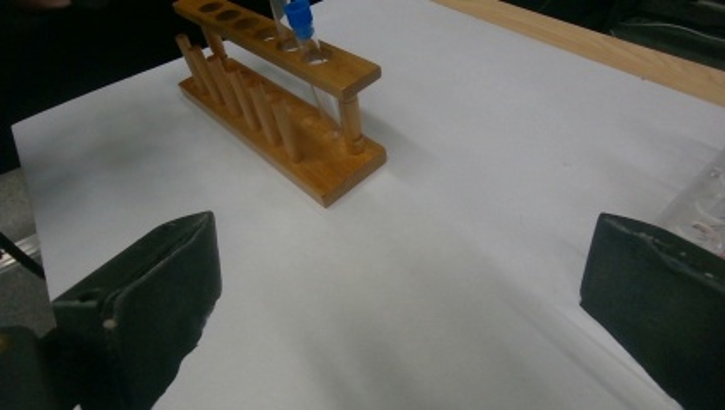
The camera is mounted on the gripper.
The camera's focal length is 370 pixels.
(1) What's the distance to the surface at <262, 344> from the camera position? Use centimeters. Number only.
Solution: 21.7
(2) Figure out whether the surface at <640, 29> or the surface at <450, 337> is nearer the camera.
Solution: surface at <450, 337>
(3) Distance from the surface at <69, 110> to the surface at <447, 275>? Use centimeters. Number only.
Solution: 44.0
(4) How far from the surface at <450, 337> is the surface at <262, 344>? Use centimeters. Number only.
Solution: 10.9
(5) In this picture, how far from the camera is the surface at <597, 72>? Use centimeters. Number only.
Solution: 35.9
(6) What's the z-distance of the surface at <69, 110> from the camera? Use centimeters. Number only.
Solution: 40.7
(7) distance from camera to the surface at <447, 275>? Use centimeters. Number only.
Solution: 23.5
